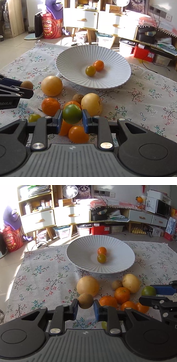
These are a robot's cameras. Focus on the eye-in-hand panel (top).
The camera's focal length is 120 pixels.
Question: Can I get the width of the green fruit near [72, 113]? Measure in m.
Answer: 0.024 m.

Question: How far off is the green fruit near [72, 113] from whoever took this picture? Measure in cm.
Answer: 13.2 cm.

